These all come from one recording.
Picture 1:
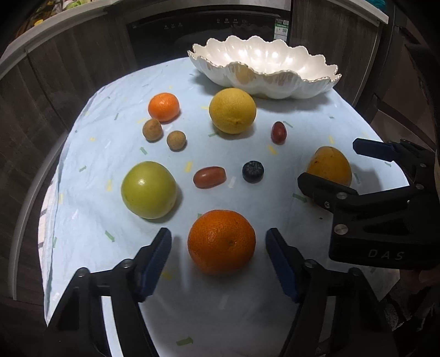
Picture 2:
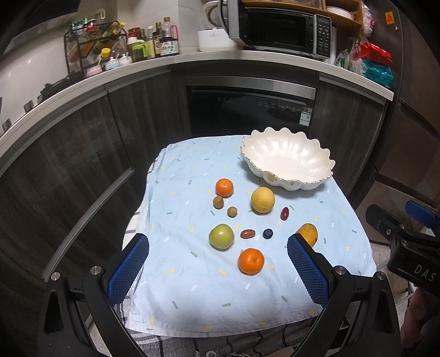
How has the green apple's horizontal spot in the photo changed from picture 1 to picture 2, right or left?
right
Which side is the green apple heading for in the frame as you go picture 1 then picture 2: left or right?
right
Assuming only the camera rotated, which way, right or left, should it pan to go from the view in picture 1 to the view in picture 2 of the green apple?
left
